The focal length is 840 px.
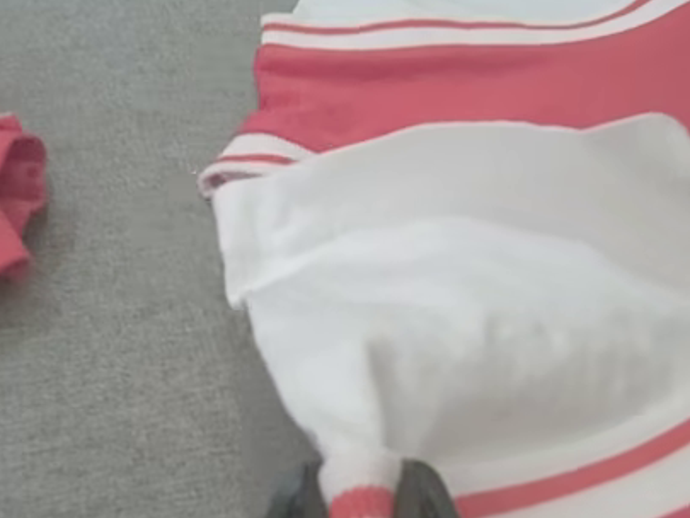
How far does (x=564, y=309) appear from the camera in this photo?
0.517ft

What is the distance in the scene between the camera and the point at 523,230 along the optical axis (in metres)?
0.18

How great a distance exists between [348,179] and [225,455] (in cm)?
6.7

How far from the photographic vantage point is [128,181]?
0.749 ft

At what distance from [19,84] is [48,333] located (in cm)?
11.1

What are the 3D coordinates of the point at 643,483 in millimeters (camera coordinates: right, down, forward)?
(52, 39, 140)

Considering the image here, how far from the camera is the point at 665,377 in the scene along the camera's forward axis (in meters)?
0.16

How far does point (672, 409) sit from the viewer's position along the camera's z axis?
0.15 m

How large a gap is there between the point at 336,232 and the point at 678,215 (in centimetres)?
7.7

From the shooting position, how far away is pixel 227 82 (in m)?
0.27

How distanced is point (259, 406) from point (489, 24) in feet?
0.53

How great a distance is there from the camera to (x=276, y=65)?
0.846 feet

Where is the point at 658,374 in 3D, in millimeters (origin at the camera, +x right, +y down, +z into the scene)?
(59, 22, 155)

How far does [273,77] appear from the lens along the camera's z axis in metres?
0.26

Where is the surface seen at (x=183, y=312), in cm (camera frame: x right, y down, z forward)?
(-3.7, 1.2, 19.2)

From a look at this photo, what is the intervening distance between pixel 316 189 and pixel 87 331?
6.0 cm

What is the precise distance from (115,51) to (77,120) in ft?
0.14

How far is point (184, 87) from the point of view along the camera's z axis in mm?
268

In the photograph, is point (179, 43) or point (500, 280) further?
point (179, 43)
